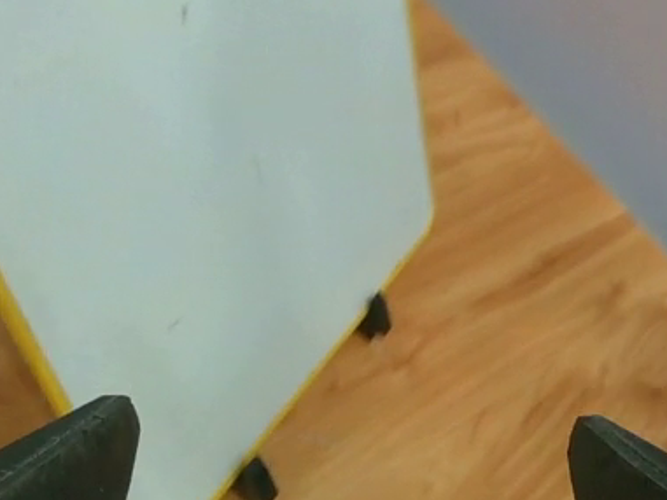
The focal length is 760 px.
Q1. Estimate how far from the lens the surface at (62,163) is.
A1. 293 mm

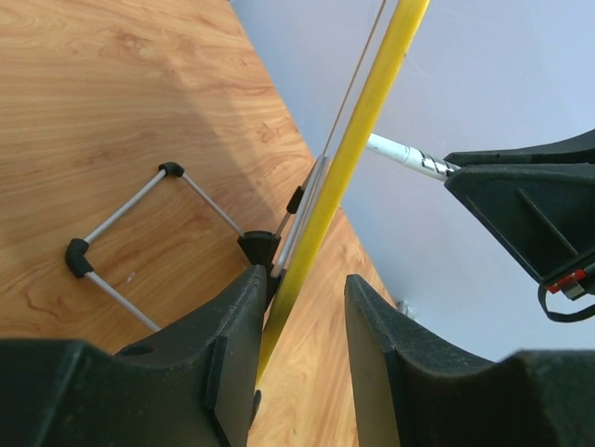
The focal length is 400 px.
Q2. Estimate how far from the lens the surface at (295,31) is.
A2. 765 mm

